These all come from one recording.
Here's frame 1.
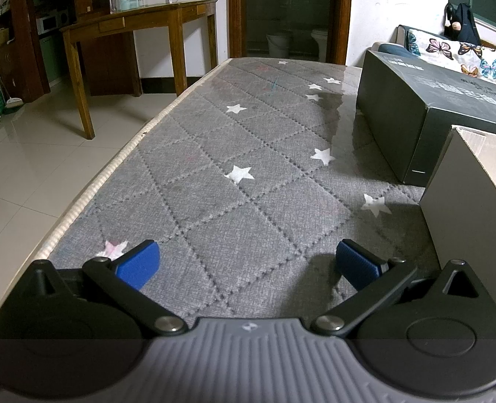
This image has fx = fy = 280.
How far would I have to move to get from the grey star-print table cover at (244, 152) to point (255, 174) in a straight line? 3.5 cm
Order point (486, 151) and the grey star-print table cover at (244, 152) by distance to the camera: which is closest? point (486, 151)
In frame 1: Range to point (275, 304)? 14.0 cm
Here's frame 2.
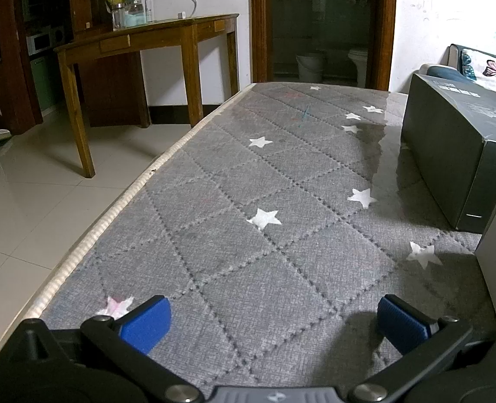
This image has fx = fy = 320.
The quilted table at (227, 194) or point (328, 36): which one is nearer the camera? the quilted table at (227, 194)
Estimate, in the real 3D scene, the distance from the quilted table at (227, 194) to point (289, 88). 33.2 cm
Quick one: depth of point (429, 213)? 21.8 cm
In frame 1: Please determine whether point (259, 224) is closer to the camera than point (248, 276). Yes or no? no
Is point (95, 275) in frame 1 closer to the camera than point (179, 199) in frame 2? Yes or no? yes
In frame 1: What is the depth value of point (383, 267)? 9.3 cm
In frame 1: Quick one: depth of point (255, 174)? 22.3 cm
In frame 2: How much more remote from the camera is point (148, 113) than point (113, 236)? 216.0 cm
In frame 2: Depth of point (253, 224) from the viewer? 22.0 cm
